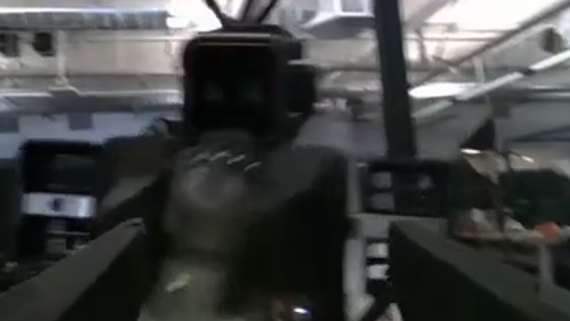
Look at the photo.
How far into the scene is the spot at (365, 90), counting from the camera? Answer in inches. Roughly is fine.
roughly 202 in
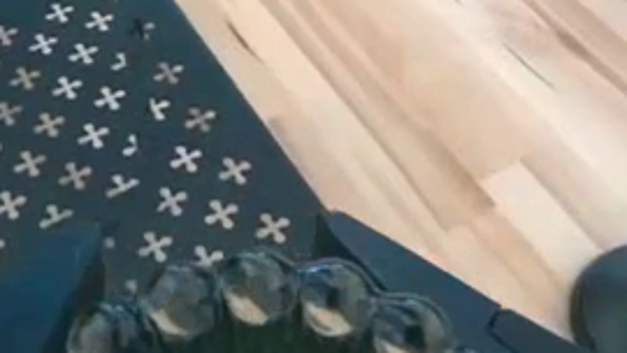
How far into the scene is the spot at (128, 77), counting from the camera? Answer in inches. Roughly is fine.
roughly 7 in
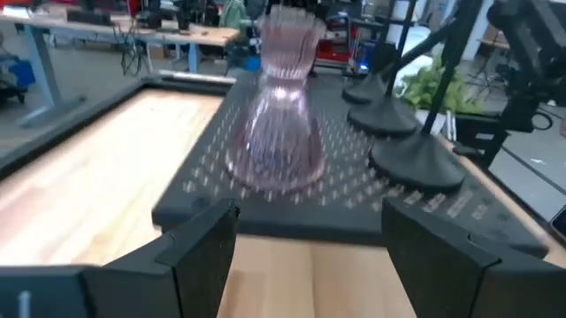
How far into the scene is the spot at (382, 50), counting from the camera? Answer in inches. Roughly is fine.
roughly 132 in
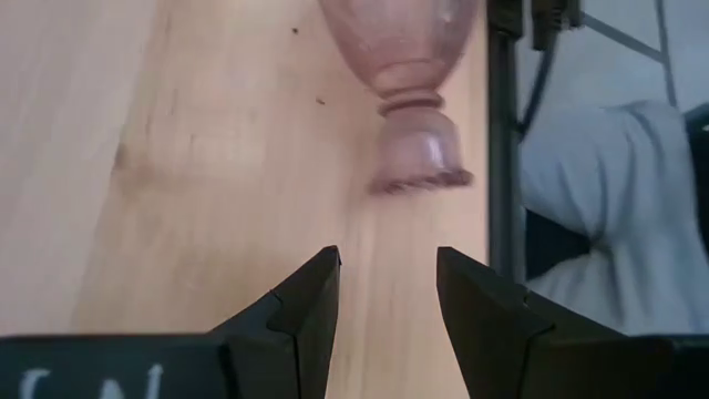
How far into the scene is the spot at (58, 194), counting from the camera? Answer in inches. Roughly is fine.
roughly 4 in
